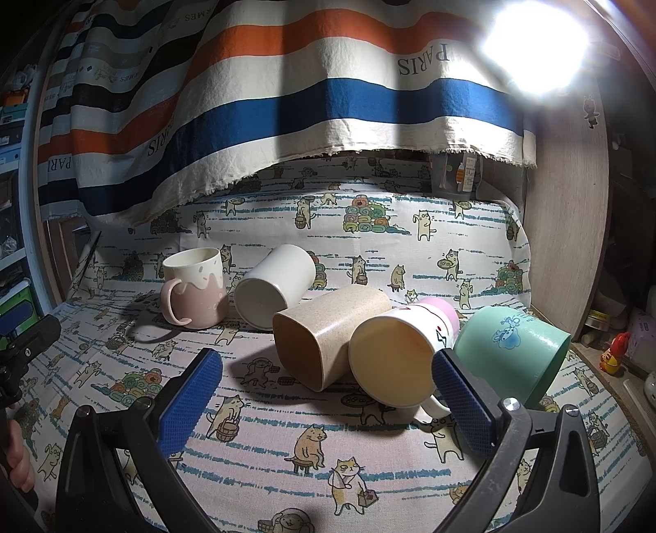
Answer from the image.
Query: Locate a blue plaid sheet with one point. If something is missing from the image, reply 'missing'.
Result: missing
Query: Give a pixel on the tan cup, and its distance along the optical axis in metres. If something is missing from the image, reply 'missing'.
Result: (328,340), 0.188 m
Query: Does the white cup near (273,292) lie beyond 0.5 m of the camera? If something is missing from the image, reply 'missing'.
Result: No.
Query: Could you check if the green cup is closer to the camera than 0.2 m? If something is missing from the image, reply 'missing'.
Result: Yes.
